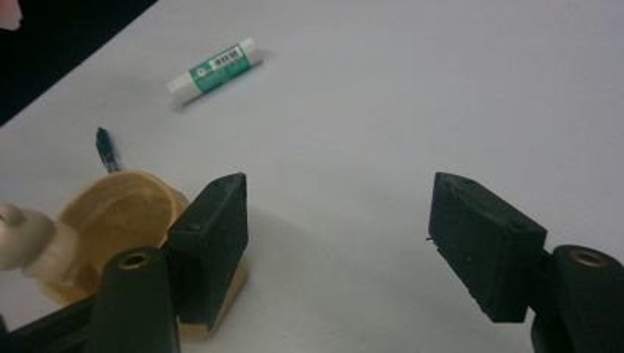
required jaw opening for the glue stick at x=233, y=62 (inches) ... 1.0
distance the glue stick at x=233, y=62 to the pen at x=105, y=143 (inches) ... 5.9
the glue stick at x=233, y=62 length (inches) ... 3.6
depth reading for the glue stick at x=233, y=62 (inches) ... 12.2
